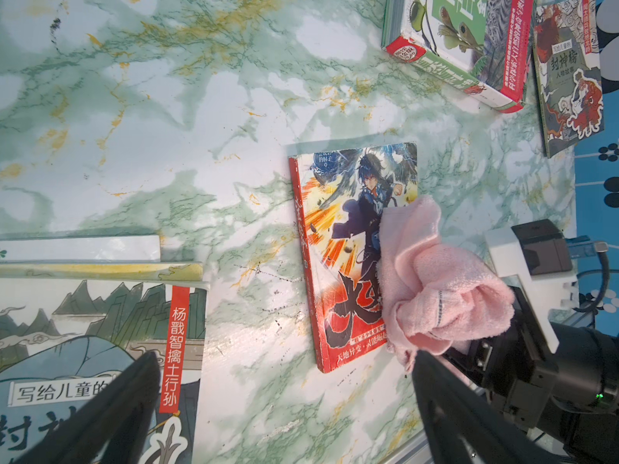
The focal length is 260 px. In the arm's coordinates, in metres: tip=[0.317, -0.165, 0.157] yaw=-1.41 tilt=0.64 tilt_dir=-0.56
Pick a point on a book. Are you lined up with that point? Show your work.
Book: pixel (352, 182)
Where the gripper would land if lowered straight down: (208, 281)
Error right in the picture ≈ 0.142 m
Error up in the picture ≈ 0.083 m
Picture right, in the arm's axes = (cos(yaw), sin(yaw)) = (cos(-1.41), sin(-1.41)) = (0.160, -0.987)
Picture up, in the arm's axes = (-sin(yaw), cos(yaw)) = (0.987, 0.160)
Move = error right · picture right + error up · picture up = 0.142 · (0.160, -0.987) + 0.083 · (0.987, 0.160) = (0.105, -0.127) m
New position = tip + move = (0.317, -0.165) + (0.105, -0.127) = (0.422, -0.292) m
Distance to move = √(0.105² + (-0.127)²) = 0.165 m
Lined up (within 0.02 m)? 0.165 ≥ 0.02, so no
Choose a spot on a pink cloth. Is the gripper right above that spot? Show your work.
Pink cloth: pixel (447, 302)
Where the gripper would land if lowered straight down: (208, 281)
Error right in the picture ≈ 0.169 m
Error up in the picture ≈ -0.013 m
Picture right, in the arm's axes = (cos(yaw), sin(yaw)) = (cos(-1.41), sin(-1.41)) = (0.160, -0.987)
Picture up, in the arm's axes = (-sin(yaw), cos(yaw)) = (0.987, 0.160)
Move = error right · picture right + error up · picture up = 0.169 · (0.160, -0.987) + (-0.013) · (0.987, 0.160) = (0.014, -0.169) m
New position = tip + move = (0.317, -0.165) + (0.014, -0.169) = (0.331, -0.334) m
Distance to move = √(0.014² + (-0.169)²) = 0.170 m
Lined up (within 0.02 m)? 0.170 ≥ 0.02, so no
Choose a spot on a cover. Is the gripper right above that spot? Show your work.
Cover: pixel (11, 350)
Where the gripper would land if lowered straight down: (208, 281)
Error right in the picture ≈ -0.121 m
Error up in the picture ≈ -0.026 m
Picture right, in the arm's axes = (cos(yaw), sin(yaw)) = (cos(-1.41), sin(-1.41)) = (0.160, -0.987)
Picture up, in the arm's axes = (-sin(yaw), cos(yaw)) = (0.987, 0.160)
Move = error right · picture right + error up · picture up = -0.121 · (0.160, -0.987) + (-0.026) · (0.987, 0.160) = (-0.045, 0.115) m
New position = tip + move = (0.317, -0.165) + (-0.045, 0.115) = (0.272, -0.050) m
Distance to move = √((-0.045)² + 0.115²) = 0.123 m
Lined up (within 0.02 m)? 0.123 ≥ 0.02, so no
